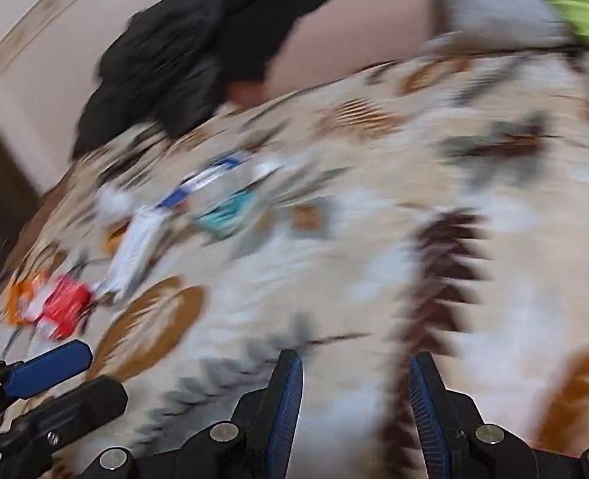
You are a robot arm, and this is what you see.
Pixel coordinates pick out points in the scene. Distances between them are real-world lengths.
- point-to-point distance point column 137, row 356–point column 91, row 166: 64.9 cm
- point column 296, row 332 minus point column 581, row 294 depth: 7.3 cm
- point column 91, row 166 z-depth: 78.8 cm
- estimated depth of point column 150, row 75: 71.7 cm
- farthest of point column 137, row 356 and point column 119, row 205: point column 119, row 205
- measured distance point column 119, row 205 to point column 581, row 294: 47.0 cm
- point column 150, row 75 ↔ point column 453, row 141 distance: 64.5 cm
